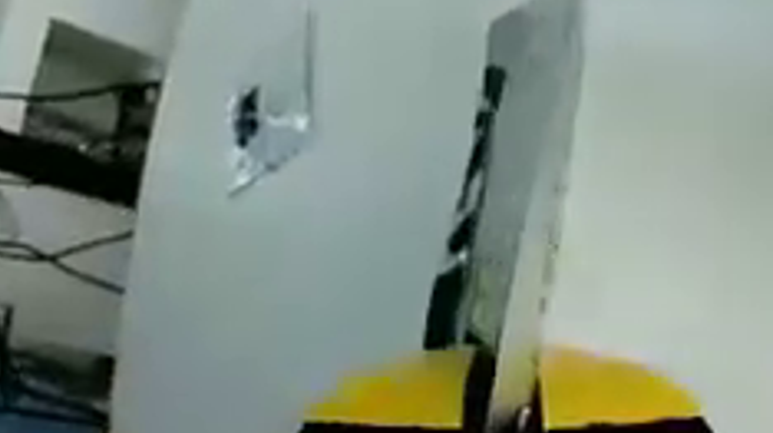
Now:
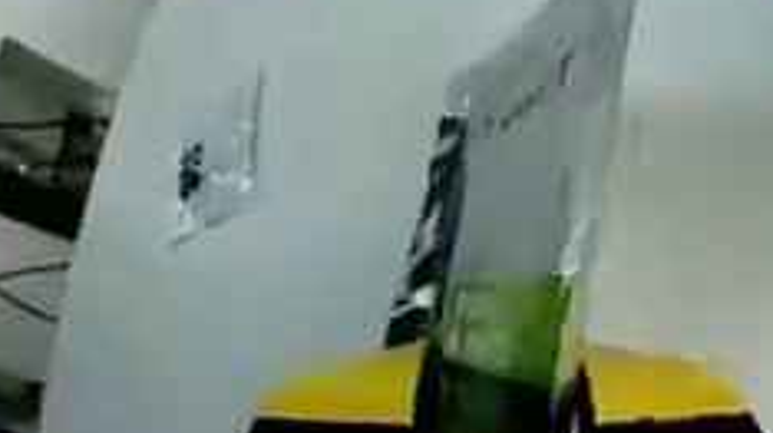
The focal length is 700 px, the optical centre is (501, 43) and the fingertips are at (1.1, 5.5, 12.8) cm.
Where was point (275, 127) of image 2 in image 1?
[329, 65]
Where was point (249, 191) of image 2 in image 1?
[306, 130]
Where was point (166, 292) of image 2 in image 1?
[227, 248]
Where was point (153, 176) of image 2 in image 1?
[208, 136]
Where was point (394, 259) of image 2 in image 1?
[439, 215]
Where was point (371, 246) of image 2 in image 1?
[416, 194]
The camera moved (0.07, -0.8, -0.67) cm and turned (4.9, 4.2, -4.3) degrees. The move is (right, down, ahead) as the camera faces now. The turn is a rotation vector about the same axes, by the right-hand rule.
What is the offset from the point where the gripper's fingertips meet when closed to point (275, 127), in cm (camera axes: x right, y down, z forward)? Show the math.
Match in image 1: (329, 65)
Lens distortion: too large to triangulate
Depth ≈ 26.3 cm
Right of the camera ≈ -8.9 cm
Down from the camera ≈ 3.3 cm
Offset = (right, down, depth) - fingertips = (-8.9, 3.3, 26.3) - (1.1, 5.5, 12.8) = (-10.0, -2.2, 13.5) cm
Between the fingers? no
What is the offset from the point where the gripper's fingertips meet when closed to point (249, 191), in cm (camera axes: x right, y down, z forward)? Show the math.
Match in image 1: (306, 130)
Lens distortion: too large to triangulate
Depth ≈ 25.4 cm
Right of the camera ≈ -9.8 cm
Down from the camera ≈ 5.7 cm
Offset = (right, down, depth) - fingertips = (-9.8, 5.7, 25.4) - (1.1, 5.5, 12.8) = (-10.9, 0.2, 12.6) cm
Between the fingers? no
